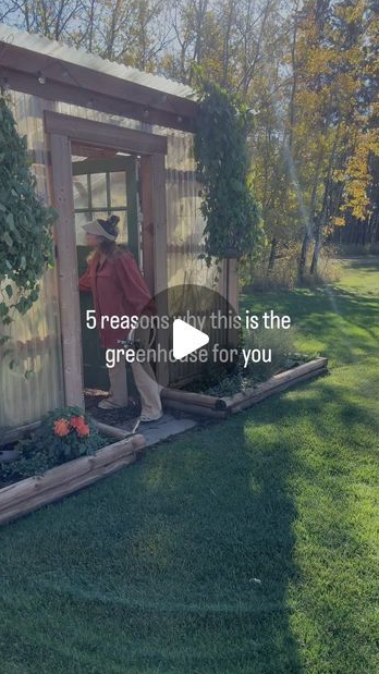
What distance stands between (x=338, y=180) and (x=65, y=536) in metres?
16.2

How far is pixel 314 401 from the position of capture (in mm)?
5684

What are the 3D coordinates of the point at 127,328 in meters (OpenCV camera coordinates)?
(-0.57, -0.08, 5.05)

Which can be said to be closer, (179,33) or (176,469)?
(176,469)

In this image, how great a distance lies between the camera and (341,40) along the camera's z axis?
16.5 meters

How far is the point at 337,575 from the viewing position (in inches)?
112

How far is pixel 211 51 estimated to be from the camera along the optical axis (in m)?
15.2

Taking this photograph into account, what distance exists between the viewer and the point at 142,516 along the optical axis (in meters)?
3.45

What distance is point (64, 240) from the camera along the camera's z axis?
4282mm

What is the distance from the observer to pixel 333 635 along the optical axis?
2464mm

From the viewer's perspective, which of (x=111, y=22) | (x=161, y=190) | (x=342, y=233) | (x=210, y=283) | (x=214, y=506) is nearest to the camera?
(x=214, y=506)

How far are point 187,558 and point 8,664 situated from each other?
106 cm

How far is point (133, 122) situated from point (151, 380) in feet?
7.65

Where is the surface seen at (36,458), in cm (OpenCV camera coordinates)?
(-103, 82, 371)

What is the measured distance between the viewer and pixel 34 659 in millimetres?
2323

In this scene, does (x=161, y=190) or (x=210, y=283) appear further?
(x=210, y=283)

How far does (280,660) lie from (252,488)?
1.53 meters

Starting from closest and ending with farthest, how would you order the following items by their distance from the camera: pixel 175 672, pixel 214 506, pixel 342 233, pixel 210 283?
1. pixel 175 672
2. pixel 214 506
3. pixel 210 283
4. pixel 342 233

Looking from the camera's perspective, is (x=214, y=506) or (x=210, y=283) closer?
(x=214, y=506)

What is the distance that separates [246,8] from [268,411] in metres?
13.7

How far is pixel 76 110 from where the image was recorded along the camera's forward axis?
430 centimetres

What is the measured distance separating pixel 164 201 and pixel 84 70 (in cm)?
148

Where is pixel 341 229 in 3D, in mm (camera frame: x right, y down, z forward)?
(9809, -6959, 35572)
